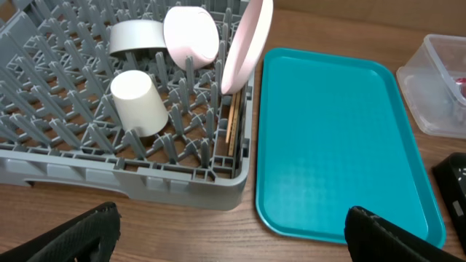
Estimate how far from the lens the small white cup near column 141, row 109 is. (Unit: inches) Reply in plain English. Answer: The small white cup near column 141, row 109 is at a depth of 13.4 in.
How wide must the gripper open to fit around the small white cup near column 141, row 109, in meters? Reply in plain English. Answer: The width across the small white cup near column 141, row 109 works out to 0.063 m.
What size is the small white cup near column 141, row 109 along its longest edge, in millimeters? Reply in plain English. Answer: The length of the small white cup near column 141, row 109 is about 101 mm.
